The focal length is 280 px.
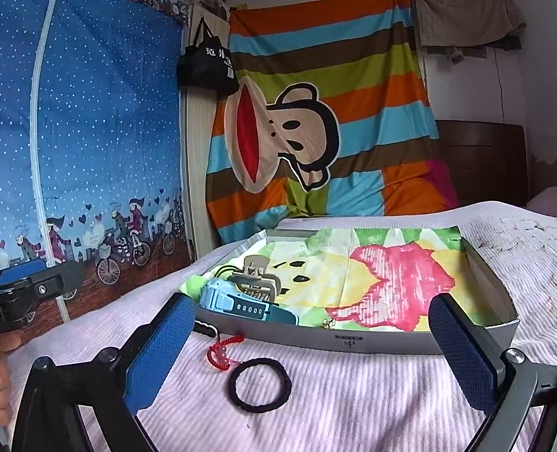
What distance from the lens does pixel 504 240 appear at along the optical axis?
33.6 centimetres

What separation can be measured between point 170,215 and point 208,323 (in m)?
0.995

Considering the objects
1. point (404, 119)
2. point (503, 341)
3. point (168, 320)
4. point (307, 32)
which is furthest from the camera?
point (307, 32)

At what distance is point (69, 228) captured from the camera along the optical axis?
689mm

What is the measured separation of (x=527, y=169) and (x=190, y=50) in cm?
207.1

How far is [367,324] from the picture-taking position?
0.864 ft

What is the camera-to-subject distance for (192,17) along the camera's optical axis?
1174 millimetres

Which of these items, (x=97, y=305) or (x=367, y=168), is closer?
(x=97, y=305)

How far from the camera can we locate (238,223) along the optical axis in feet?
4.739

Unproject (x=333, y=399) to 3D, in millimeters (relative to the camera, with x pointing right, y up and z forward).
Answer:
(38, -133, 180)

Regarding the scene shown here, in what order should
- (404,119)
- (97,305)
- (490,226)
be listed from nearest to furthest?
(490,226) < (97,305) < (404,119)

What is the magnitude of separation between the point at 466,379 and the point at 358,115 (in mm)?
1594

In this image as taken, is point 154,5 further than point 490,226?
Yes

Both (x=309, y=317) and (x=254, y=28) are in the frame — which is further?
(x=254, y=28)

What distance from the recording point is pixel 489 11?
3.185ft

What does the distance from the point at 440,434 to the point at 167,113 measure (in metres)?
1.329

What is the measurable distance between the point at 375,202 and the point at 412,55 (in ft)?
3.358

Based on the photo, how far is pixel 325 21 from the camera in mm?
1453

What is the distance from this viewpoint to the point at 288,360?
22.7 centimetres

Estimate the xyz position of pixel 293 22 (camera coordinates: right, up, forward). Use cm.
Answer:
(6.5, 135.0, 149.0)

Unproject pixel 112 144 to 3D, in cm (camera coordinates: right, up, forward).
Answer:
(-61.4, 28.7, 85.5)

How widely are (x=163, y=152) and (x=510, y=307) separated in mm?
1236

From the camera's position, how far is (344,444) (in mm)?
143
